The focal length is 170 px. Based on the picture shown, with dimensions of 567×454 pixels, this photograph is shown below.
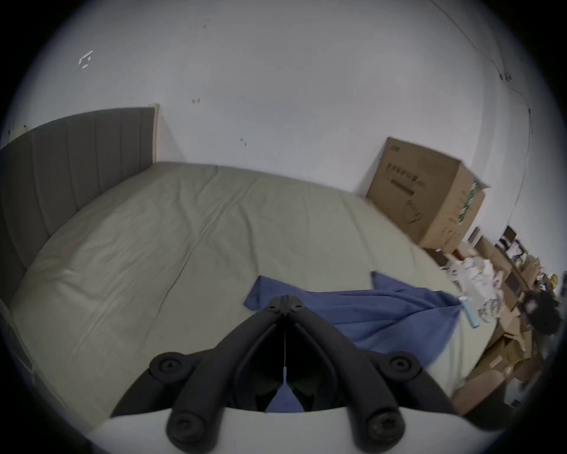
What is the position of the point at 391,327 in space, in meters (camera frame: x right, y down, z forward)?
(0.206, 0.190, 0.242)

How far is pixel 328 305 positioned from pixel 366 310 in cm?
7.8

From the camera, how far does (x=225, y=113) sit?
783 mm

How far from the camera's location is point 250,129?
2.815 ft

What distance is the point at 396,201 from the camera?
87.4cm

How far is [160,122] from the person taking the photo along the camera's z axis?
713 mm

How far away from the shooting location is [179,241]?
1.150ft

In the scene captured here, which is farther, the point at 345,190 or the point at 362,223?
the point at 345,190

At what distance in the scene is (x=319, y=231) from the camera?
54.5 centimetres

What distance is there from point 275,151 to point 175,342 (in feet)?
3.29

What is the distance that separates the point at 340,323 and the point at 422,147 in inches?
39.56

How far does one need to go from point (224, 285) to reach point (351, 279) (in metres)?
0.30

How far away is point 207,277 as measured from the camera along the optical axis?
295 millimetres

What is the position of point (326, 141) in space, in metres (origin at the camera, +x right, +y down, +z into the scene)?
(0.265, -0.537, 0.941)

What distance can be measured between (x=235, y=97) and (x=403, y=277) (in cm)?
114.9

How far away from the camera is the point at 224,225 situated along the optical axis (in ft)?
1.48

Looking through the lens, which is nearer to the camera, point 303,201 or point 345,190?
point 303,201

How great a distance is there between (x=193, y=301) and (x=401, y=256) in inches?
27.09

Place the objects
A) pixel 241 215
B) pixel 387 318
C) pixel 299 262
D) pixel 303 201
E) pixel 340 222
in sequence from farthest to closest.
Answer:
pixel 303 201, pixel 340 222, pixel 241 215, pixel 299 262, pixel 387 318

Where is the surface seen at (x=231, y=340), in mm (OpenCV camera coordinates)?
(-23, 50, 61)

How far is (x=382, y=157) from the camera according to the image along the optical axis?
1017 millimetres

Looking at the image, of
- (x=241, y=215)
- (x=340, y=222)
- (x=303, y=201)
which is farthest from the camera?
(x=303, y=201)

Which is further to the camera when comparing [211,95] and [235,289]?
[211,95]
